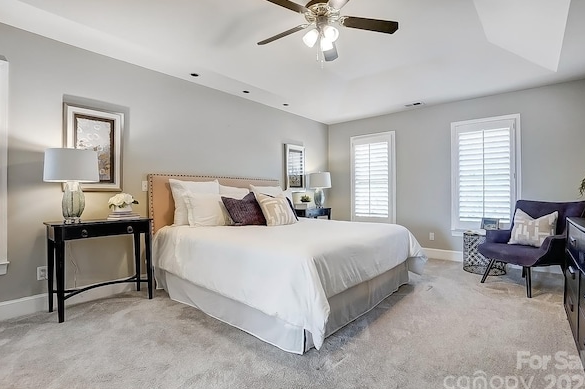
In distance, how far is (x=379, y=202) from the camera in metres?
5.51

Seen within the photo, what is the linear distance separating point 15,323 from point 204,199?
1860 millimetres

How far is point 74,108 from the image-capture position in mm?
3071

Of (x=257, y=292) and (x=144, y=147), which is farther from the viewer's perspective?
(x=144, y=147)

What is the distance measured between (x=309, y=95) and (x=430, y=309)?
3.32 metres

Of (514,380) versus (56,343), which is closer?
(514,380)

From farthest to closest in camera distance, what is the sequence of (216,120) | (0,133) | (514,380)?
(216,120) → (0,133) → (514,380)

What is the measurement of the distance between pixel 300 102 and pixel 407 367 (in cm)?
393

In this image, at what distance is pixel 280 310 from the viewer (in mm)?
2004

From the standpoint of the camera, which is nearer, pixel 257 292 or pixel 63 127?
pixel 257 292

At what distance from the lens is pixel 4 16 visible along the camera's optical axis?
261 cm

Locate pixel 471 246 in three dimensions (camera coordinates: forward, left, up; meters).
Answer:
(4.11, -2.45, -0.71)

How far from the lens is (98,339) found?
7.49 ft

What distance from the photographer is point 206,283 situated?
2.59 m

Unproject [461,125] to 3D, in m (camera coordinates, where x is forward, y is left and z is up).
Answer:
(4.61, -2.59, 1.05)

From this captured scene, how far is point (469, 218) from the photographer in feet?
14.9

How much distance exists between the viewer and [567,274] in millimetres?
2408

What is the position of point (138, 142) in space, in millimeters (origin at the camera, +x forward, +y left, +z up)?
(3543, 1759, 594)

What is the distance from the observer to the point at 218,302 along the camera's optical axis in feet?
8.54

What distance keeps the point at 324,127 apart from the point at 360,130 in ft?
2.53

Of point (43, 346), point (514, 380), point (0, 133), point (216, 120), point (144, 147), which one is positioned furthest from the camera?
point (216, 120)

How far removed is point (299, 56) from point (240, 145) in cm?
156

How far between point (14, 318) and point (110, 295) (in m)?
0.76
